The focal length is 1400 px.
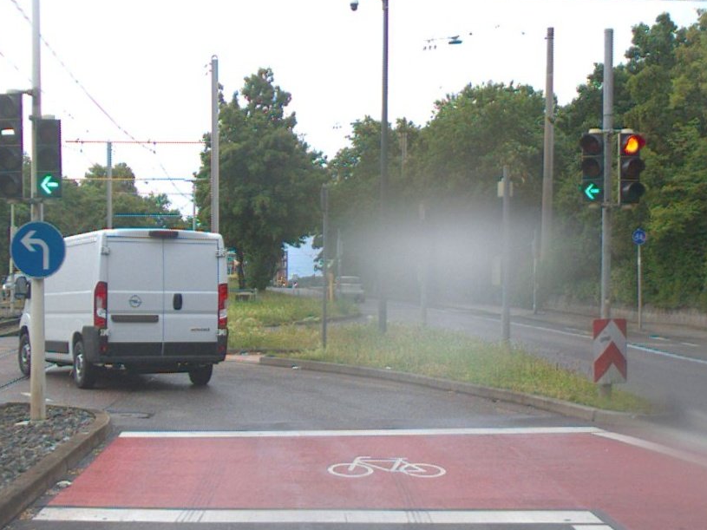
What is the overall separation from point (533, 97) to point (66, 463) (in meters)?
70.5

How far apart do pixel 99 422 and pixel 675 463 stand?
600 centimetres

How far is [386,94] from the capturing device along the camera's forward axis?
3181 centimetres

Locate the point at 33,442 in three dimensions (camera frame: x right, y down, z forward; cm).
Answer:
(-296, 157, 1291)

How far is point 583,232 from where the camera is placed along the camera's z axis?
170 feet

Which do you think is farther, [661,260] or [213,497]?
[661,260]

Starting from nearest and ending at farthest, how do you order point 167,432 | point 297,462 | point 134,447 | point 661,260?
point 297,462
point 134,447
point 167,432
point 661,260

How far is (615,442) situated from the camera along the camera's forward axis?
1359 cm

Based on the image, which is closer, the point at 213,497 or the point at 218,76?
the point at 213,497

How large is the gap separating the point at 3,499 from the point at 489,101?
224 feet

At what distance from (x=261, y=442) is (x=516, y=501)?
4.15m

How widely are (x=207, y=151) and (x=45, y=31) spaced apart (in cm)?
5802

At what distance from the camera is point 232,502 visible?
32.8 feet

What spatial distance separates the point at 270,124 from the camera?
7222 centimetres

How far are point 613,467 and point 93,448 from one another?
4555 millimetres

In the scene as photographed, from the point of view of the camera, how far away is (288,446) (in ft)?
43.6

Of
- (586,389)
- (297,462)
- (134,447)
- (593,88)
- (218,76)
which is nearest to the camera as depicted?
(297,462)

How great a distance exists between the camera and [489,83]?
7608 centimetres

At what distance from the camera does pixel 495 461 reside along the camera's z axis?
12.2m

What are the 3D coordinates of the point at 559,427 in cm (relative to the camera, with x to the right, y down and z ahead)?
(219, 165, 1491)

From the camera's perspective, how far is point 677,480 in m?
11.1

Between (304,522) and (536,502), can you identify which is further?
(536,502)

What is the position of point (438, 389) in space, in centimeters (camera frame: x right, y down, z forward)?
(119, 167, 1961)
